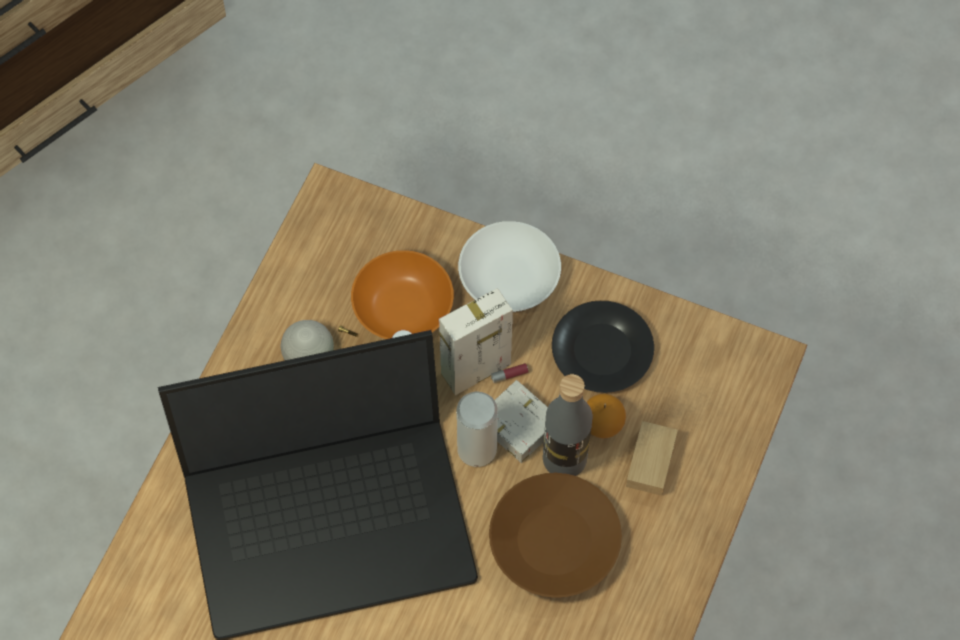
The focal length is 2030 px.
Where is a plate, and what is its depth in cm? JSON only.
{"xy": [603, 345], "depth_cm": 280.3}
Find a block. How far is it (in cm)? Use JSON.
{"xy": [651, 458], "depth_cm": 270.4}
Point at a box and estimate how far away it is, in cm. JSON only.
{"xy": [520, 421], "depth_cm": 272.2}
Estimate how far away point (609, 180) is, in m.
3.786
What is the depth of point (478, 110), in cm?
385.5
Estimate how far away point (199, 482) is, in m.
2.701
